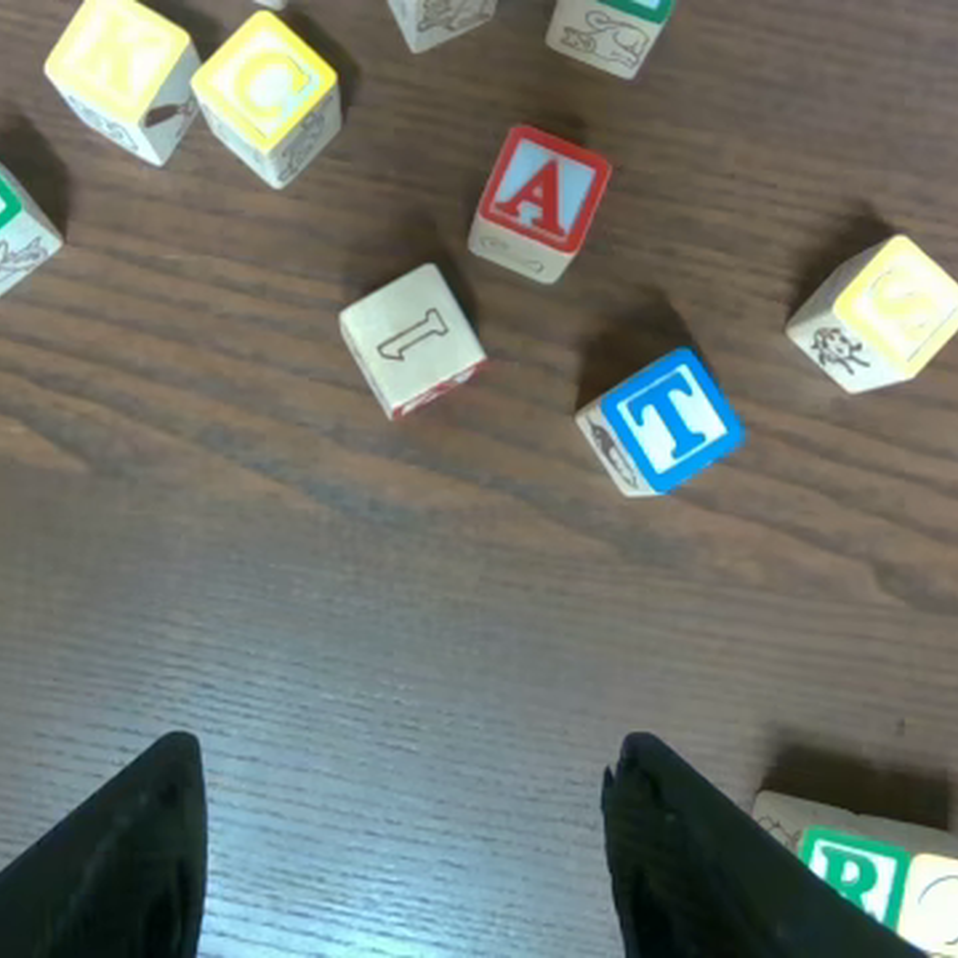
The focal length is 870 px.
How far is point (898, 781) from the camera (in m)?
0.259
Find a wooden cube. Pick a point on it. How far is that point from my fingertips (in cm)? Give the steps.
Where the fingertips would meet: at (392, 785), depth ~ 9.5 cm
Wooden cube: at (267, 83), depth ~ 23.2 cm
Ahead = object depth - fingertip depth = 23.2 - 9.5 = 13.7 cm
Right of the fingertips ~ -3.5 cm
Down from the fingertips ~ -14.0 cm
Straight-line distance = sqrt(ahead**2 + right**2 + down**2) = sqrt(13.7**2 + (-3.5)**2 + (-14.0)**2) = 19.9 cm
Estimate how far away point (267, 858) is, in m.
0.254
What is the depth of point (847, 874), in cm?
22.6
